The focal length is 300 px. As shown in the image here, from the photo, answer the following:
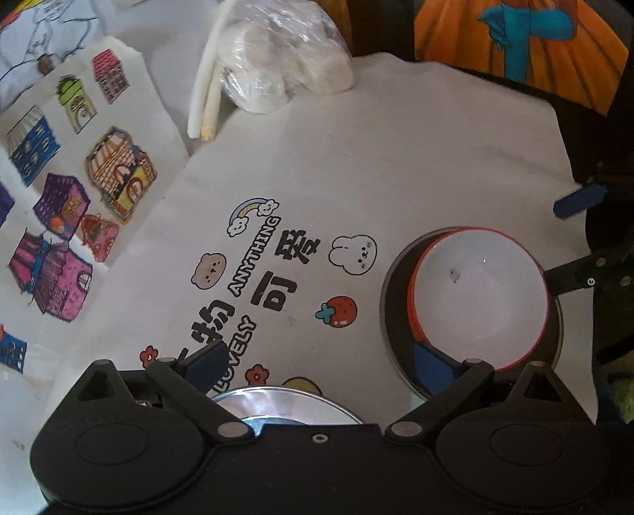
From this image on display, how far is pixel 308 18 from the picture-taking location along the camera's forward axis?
0.29 m

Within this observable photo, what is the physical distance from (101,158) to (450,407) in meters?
0.36

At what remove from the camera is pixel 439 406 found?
66 mm

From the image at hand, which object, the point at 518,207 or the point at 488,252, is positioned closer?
the point at 488,252

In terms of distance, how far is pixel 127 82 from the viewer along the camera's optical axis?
0.756 feet

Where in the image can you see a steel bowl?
(396,317)

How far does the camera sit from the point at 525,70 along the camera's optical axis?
47.8cm

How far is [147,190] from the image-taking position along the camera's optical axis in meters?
0.31

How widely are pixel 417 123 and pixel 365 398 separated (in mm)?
320

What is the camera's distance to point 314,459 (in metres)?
0.05

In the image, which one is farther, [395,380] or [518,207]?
[518,207]

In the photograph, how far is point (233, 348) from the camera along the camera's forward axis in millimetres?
223

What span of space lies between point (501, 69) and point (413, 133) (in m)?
0.54

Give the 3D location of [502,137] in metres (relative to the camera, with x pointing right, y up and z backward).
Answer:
(0.232, 0.173, -0.297)

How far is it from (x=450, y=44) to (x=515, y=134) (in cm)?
45.5

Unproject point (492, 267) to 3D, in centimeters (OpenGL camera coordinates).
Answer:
(10.0, 0.3, -15.2)

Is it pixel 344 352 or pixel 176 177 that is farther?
pixel 176 177

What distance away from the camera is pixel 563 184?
0.24 meters
